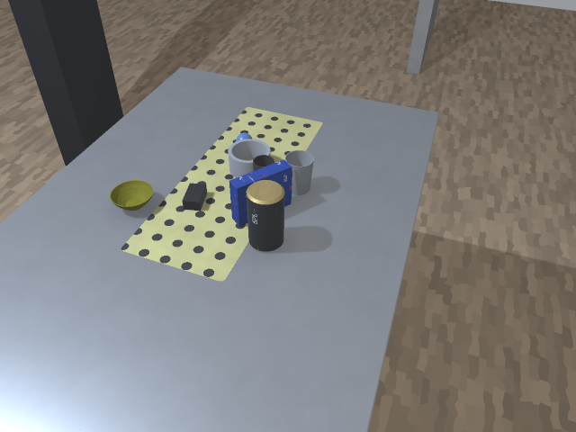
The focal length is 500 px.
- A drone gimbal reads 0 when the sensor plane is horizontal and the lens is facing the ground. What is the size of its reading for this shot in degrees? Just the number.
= 48
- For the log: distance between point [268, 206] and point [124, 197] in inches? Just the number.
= 14
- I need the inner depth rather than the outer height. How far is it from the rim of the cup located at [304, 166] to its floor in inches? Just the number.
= 3
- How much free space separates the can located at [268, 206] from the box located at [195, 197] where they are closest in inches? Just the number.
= 5
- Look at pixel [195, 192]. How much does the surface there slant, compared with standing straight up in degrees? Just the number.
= 90
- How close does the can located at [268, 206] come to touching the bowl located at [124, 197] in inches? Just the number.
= 8
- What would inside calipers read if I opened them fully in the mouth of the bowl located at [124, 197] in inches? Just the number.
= 3
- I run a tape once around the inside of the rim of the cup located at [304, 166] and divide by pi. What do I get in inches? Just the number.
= 2
